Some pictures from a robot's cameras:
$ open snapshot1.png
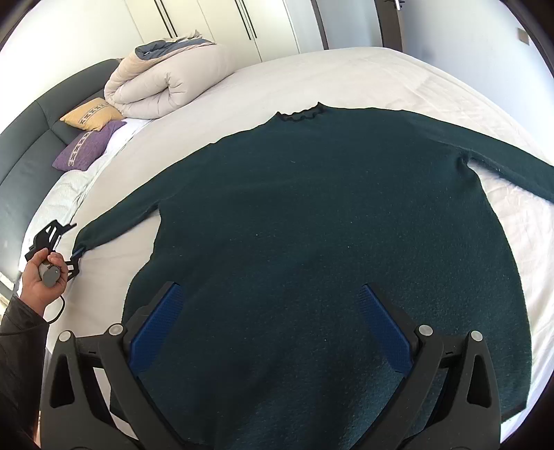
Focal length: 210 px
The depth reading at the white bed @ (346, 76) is 63.1cm.
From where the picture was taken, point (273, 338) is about 19.6cm away.
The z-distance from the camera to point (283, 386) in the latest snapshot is 15.9cm.
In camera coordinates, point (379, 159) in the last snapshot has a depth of 30.1cm.
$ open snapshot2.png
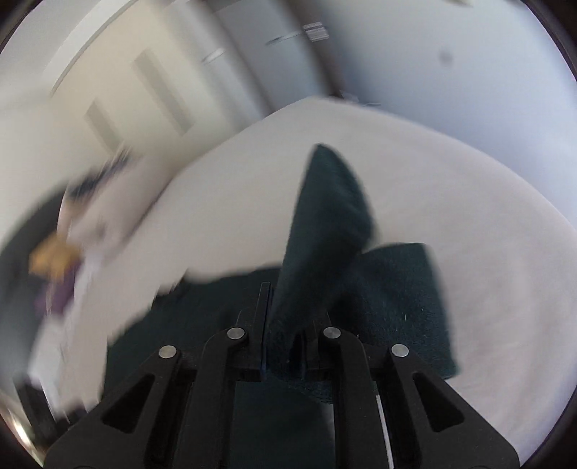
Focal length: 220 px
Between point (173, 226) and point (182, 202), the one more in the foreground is point (173, 226).
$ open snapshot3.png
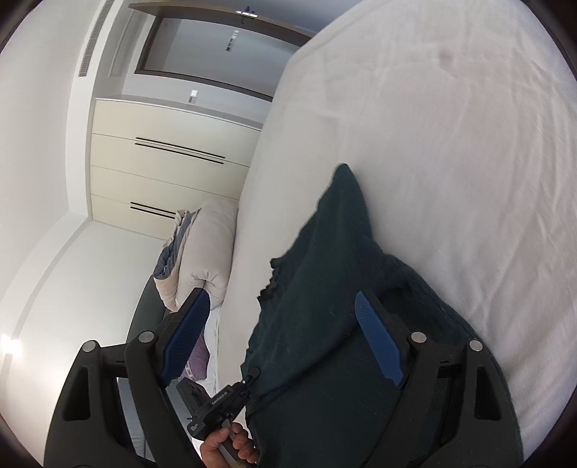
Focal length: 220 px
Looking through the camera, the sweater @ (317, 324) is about 22.9cm away.
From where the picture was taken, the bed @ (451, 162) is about 12.0cm away.
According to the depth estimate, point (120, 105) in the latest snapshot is 167.6cm from the camera.
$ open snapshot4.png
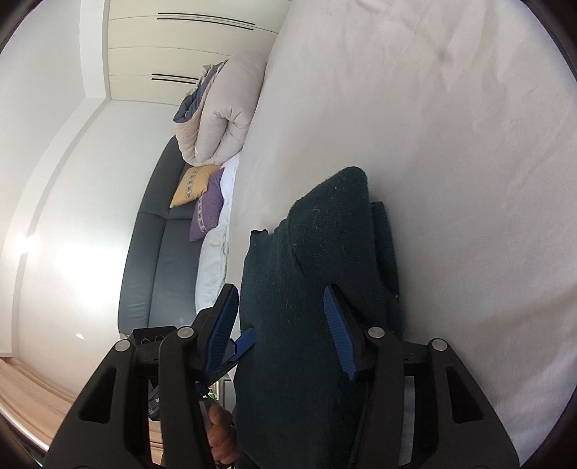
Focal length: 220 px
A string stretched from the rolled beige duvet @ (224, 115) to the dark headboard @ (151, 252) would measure 104.0cm.
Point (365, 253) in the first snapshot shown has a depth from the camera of 22.2cm.
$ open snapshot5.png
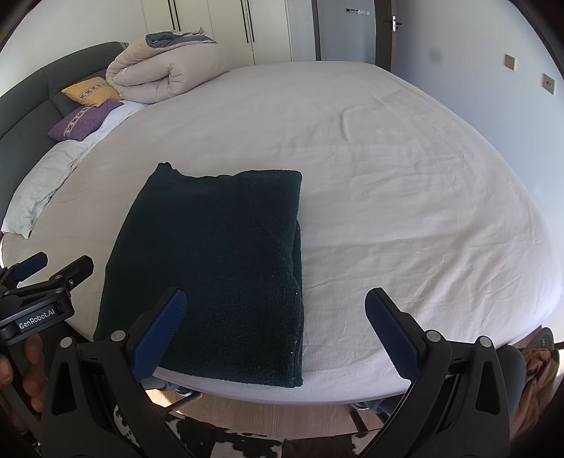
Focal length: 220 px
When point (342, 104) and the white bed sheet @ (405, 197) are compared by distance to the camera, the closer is the white bed sheet @ (405, 197).
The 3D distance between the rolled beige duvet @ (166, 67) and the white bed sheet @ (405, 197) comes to 119.1cm.
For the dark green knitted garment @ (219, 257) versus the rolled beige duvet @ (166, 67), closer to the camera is the dark green knitted garment.
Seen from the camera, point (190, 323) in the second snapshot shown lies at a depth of 28.7cm.
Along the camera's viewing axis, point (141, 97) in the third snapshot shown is 196.0cm out.
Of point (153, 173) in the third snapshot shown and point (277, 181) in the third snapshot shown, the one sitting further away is point (153, 173) in the third snapshot shown.
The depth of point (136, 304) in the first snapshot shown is 25.5cm.
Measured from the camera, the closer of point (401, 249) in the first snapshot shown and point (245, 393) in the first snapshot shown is point (245, 393) in the first snapshot shown.
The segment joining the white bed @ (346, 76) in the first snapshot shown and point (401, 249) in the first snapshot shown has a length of 73.6cm.
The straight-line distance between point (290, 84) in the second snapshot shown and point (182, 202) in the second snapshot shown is 268.0cm.
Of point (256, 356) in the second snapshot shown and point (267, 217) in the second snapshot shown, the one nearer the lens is point (256, 356) in the second snapshot shown.
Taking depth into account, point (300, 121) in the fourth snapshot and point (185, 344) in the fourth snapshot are 36.3cm apart.
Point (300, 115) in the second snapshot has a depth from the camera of 84.2cm.
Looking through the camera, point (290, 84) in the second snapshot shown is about 259.3cm away.
